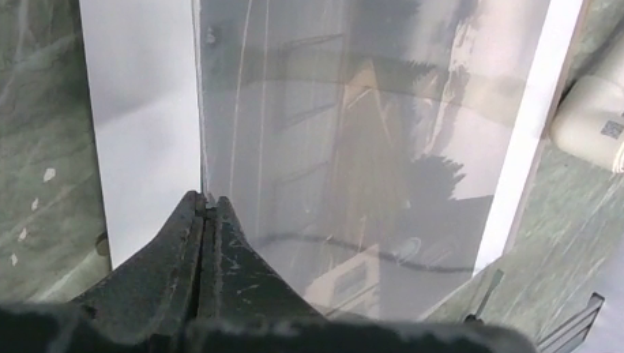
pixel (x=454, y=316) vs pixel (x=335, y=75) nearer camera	Pixel (x=335, y=75)
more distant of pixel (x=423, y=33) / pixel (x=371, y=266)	Pixel (x=371, y=266)
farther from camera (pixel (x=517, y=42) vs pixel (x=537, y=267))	Pixel (x=537, y=267)
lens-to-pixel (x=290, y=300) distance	8.4 centimeters
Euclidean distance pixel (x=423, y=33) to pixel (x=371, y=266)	12.8 centimeters
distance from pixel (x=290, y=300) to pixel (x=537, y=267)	52.1 centimeters
